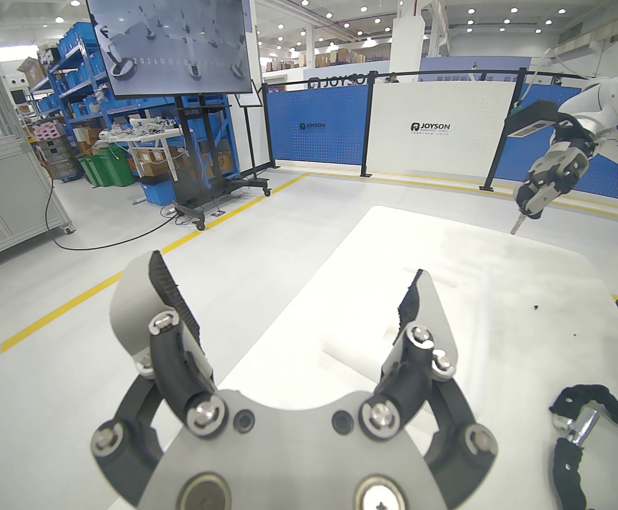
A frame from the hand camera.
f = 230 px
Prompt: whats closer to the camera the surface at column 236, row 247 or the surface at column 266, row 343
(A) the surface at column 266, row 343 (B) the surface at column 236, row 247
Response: (A)

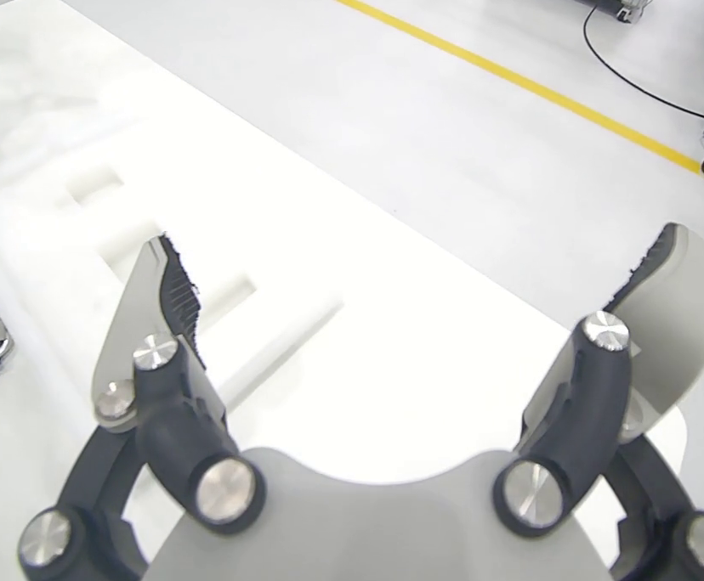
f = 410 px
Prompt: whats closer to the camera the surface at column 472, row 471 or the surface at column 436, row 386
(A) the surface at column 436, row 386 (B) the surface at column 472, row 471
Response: (B)

